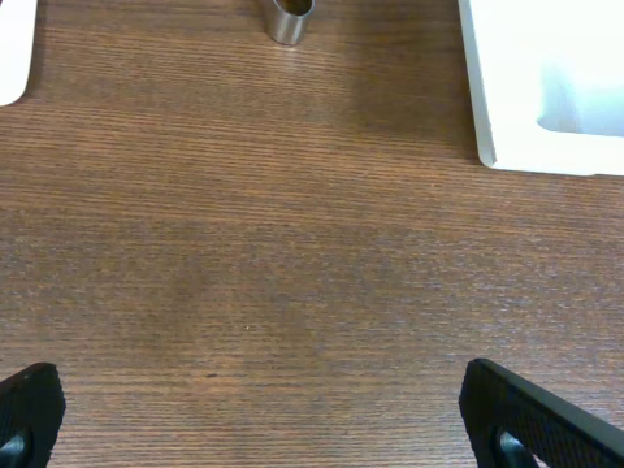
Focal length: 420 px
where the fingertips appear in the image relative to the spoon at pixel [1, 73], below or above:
below
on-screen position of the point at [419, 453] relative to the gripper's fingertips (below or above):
below
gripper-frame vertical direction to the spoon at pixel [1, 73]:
up
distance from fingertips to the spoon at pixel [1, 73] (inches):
7.4
